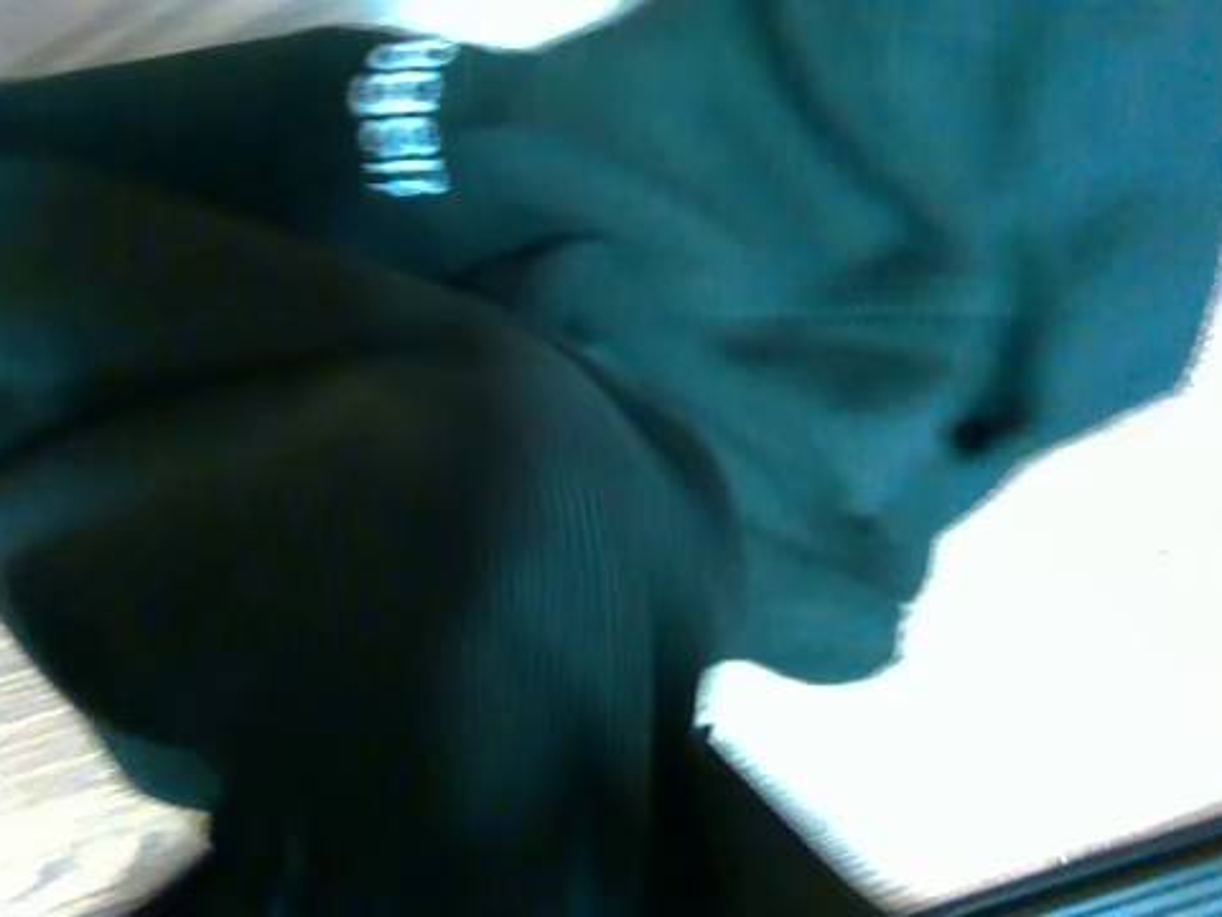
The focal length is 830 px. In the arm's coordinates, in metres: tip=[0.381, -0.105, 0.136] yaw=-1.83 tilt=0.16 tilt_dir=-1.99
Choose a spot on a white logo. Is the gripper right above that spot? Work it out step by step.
White logo: at (395, 98)
Where the gripper would land: (440, 338)
Error right in the picture: about -0.008 m
Error up in the picture: about 0.060 m
Picture right, in the arm's axes = (cos(yaw), sin(yaw)) = (cos(-1.83), sin(-1.83)) = (-0.256, -0.967)
Picture up, in the arm's axes = (-sin(yaw), cos(yaw)) = (0.967, -0.256)
Move = error right * picture right + error up * picture up = -0.008 * (-0.256, -0.967) + 0.060 * (0.967, -0.256) = (0.060, -0.008) m
Goal = tip + move = (0.381, -0.105) + (0.060, -0.008) = (0.441, -0.113) m
Length of the move = sqrt(0.060^2 + (-0.008)^2) = 0.061 m
Lined up (within 0.02 m)? 0.061 >= 0.02, so no
